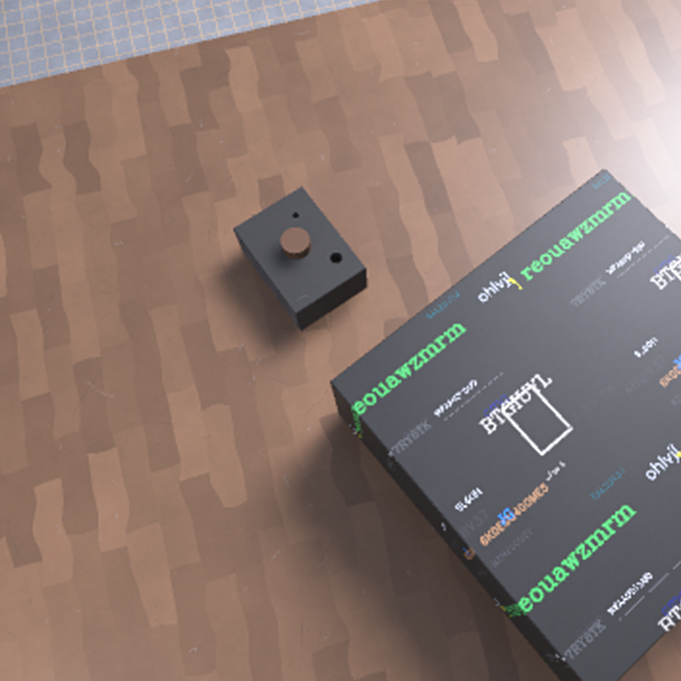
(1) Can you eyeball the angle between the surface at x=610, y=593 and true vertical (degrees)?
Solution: 90
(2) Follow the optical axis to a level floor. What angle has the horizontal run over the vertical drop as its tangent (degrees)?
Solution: 21
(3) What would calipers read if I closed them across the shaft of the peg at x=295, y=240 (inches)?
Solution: 0.8
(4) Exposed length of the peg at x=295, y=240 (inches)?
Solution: 0.4
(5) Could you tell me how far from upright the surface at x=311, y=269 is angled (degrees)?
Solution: 89
